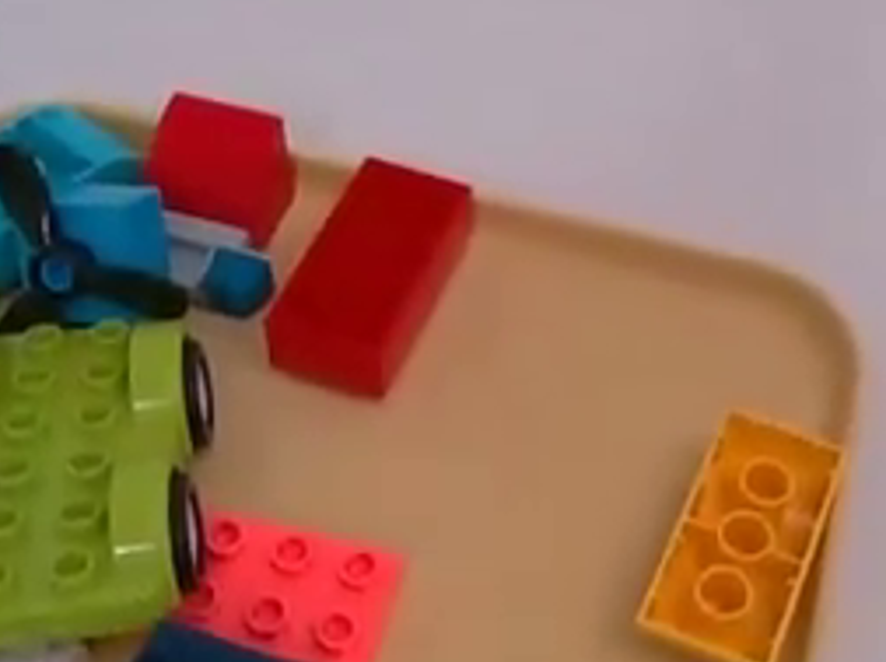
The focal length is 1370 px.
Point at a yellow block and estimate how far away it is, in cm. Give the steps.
Location: (751, 530)
Opposite edges: (681, 516), (812, 569)
Size in pixels = √((812 - 681)² + (569 - 516)²) = 141 px
Physical size ≈ 3.2 cm
Distance = focal length · physical size / size in pixels = 1370 · 3.2 / 141 = 31.1 cm
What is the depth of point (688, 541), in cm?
32.5
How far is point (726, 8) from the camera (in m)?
0.48
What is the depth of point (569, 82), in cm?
44.7
